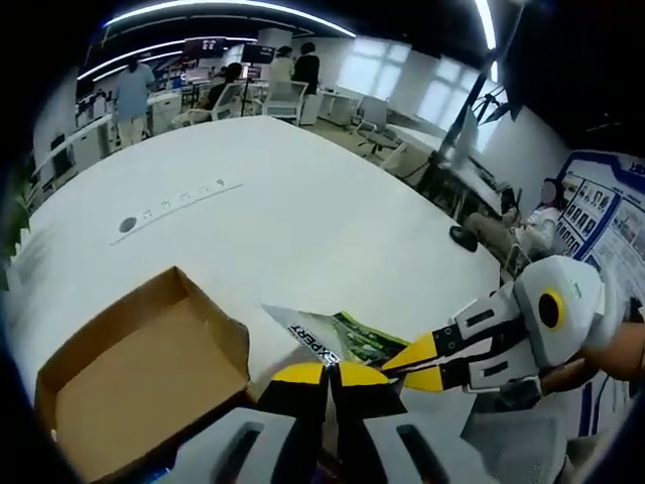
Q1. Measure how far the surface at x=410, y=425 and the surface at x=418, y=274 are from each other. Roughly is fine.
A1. 331 mm

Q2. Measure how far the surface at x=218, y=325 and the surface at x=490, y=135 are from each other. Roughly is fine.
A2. 4525 mm

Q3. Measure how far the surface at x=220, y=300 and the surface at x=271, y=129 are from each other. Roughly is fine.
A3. 716 mm

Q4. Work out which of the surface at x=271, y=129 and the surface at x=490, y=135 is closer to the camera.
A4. the surface at x=271, y=129

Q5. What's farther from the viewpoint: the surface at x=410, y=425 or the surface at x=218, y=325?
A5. the surface at x=218, y=325

